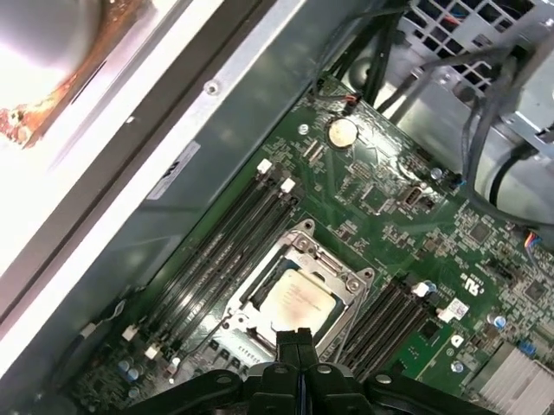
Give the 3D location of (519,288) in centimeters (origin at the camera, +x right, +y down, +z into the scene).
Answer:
(17.7, 5.6, 24.6)

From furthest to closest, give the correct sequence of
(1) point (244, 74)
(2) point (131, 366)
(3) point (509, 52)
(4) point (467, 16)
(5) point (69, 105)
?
(5) point (69, 105)
(2) point (131, 366)
(4) point (467, 16)
(3) point (509, 52)
(1) point (244, 74)

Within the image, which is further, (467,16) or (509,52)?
(467,16)

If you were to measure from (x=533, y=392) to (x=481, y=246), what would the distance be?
4.15 inches

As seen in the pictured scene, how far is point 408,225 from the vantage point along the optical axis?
24.7cm

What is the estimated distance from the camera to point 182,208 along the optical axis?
19.1 cm

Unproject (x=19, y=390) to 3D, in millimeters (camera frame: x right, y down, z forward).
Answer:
(-125, 88, 166)

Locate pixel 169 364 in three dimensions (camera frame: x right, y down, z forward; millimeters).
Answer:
(-76, 110, 245)

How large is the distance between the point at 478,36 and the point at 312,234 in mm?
165

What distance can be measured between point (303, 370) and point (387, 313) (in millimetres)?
145

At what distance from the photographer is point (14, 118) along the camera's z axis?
10.35 inches

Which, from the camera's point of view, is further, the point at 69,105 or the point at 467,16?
the point at 69,105

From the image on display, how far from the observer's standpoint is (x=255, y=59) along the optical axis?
9.9 cm

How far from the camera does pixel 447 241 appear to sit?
0.809 ft

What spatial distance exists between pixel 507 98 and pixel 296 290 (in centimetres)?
16.7

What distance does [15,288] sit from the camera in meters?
0.099

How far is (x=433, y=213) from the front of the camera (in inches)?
9.72

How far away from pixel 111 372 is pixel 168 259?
9.3 centimetres

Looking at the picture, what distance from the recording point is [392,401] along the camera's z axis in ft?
0.331

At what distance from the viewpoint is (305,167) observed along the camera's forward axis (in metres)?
0.248

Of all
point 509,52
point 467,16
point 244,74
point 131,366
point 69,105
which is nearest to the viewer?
point 244,74

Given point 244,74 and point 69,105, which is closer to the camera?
point 244,74

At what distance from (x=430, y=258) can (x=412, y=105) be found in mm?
117
